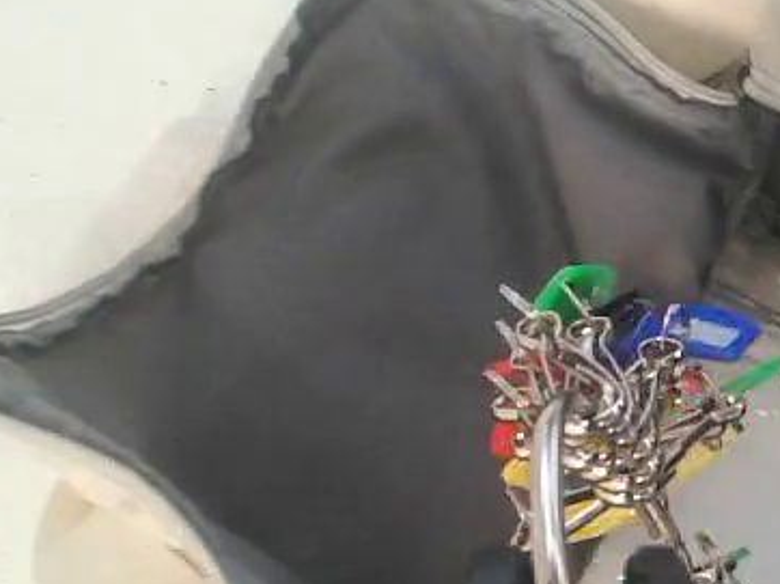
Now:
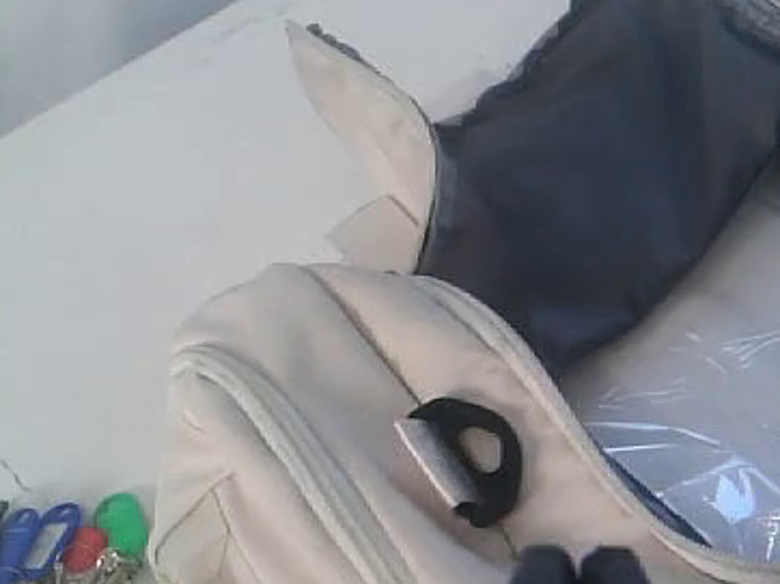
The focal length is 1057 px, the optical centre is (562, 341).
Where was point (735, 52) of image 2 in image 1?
[597, 139]
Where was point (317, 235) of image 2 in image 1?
[17, 463]
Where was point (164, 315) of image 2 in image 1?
out of view
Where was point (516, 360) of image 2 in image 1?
out of view
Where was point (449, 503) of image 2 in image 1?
out of view
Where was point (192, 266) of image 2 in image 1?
out of view
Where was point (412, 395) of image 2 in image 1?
out of view
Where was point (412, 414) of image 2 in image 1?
out of view
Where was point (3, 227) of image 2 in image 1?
out of view
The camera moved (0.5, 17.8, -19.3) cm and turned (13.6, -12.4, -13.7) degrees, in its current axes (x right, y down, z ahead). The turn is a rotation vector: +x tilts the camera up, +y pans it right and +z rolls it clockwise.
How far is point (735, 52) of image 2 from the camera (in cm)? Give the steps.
In image 1: (597, 139)
Lens distortion: small
Corrected for the turn = (597, 139) rotated by (-13.6, 12.4, 13.7) degrees = (846, 431)
Parallax in y = 431 - 52 = 379 px
Pixels from centre = 431 - 341 = 90 px
Depth = (focal length * move down - pixels from centre * move ahead) / parallax = (1057 * 17.8 - 90 * (-19.3)) / 379 = (18814.6 - (-1737)) / 379 = 20551.6 / 379 = 54.2 cm
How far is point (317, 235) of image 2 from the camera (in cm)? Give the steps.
In image 1: (17, 463)
Lens distortion: small
Corrected for the turn = (17, 463) rotated by (-13.6, 12.4, 13.7) degrees = (223, 602)
Parallax in y = 602 - 235 = 367 px
Pixels from centre = 602 - 341 = 261 px
Depth = (focal length * move down - pixels from centre * move ahead) / parallax = (1057 * 17.8 - 261 * (-19.3)) / 367 = (18814.6 - (-5037.3)) / 367 = 23851.9 / 367 = 65.0 cm
